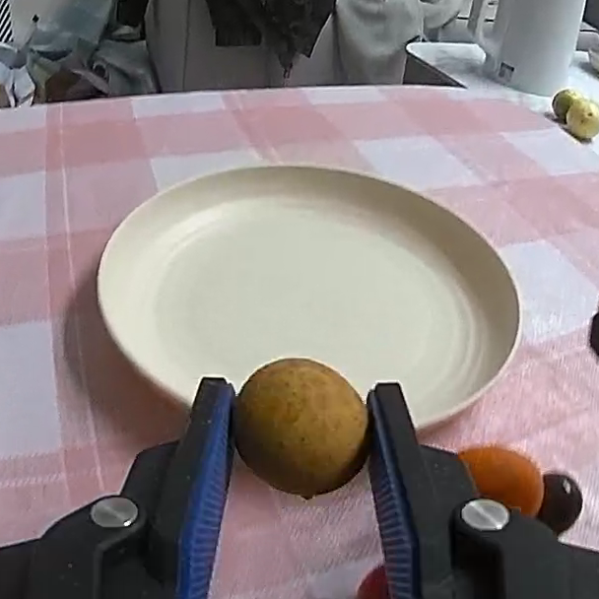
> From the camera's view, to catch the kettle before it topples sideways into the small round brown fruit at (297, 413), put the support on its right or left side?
left
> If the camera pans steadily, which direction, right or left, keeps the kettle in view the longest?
right
